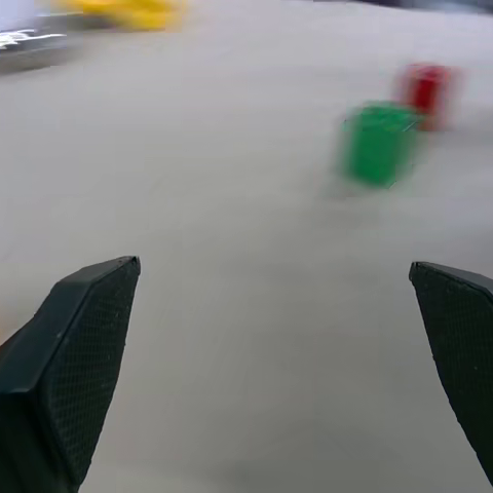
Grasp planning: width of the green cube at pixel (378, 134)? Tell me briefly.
4.3 cm, roughly.
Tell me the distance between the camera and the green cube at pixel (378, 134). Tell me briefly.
Roughly 25.1 cm.
